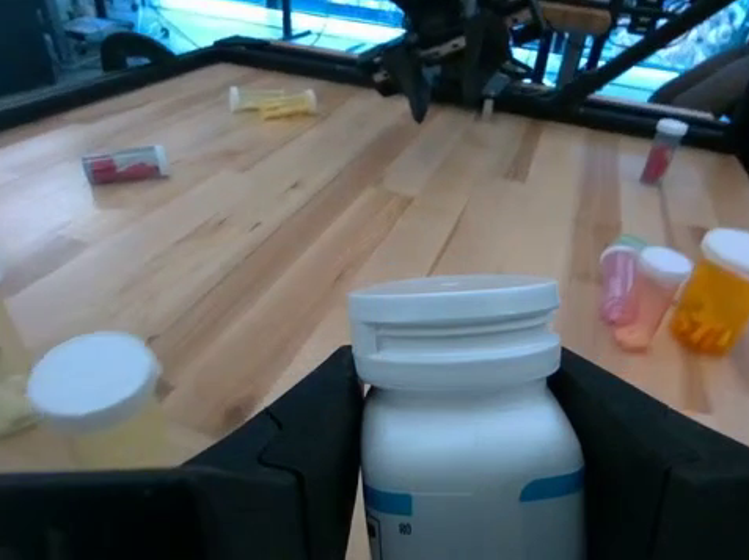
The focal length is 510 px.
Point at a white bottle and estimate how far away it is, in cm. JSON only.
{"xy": [470, 447], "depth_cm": 7.7}
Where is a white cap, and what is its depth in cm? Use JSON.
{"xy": [93, 378], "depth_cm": 11.9}
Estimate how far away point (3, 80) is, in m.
2.92
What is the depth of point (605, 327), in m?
0.32
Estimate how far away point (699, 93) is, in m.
2.13
